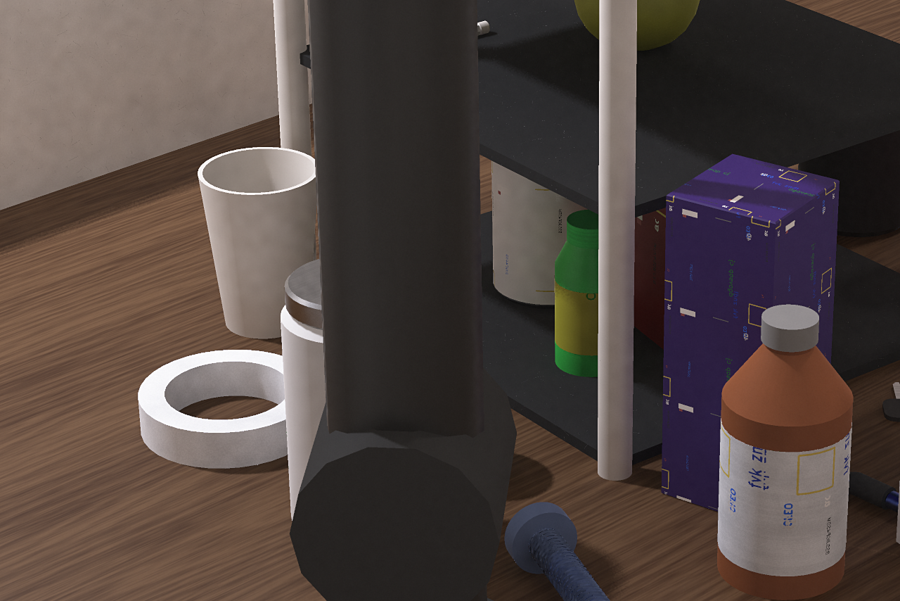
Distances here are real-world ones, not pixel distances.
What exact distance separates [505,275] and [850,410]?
1.271ft

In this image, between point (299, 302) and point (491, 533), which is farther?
point (299, 302)

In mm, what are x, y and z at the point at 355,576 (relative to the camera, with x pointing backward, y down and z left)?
(-1254, 130, 45)

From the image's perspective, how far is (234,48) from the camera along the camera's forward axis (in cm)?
202.5

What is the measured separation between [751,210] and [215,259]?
423 mm

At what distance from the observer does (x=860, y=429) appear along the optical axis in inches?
62.99

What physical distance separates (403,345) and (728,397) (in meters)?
0.26

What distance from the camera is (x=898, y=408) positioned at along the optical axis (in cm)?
161.7

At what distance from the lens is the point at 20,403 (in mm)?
1652

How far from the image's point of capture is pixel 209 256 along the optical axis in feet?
6.04

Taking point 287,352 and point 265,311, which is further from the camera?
point 265,311

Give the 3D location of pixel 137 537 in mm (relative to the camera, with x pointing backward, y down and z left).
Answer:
(-1504, 134, 176)

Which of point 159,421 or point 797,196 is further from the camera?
point 159,421

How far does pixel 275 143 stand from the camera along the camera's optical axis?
6.638 feet

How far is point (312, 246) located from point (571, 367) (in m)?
0.19

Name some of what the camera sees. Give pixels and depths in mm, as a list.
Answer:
- bolt (550, 550): 1429 mm

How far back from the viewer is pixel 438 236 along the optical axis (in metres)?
1.20

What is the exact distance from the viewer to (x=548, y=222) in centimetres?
170.9
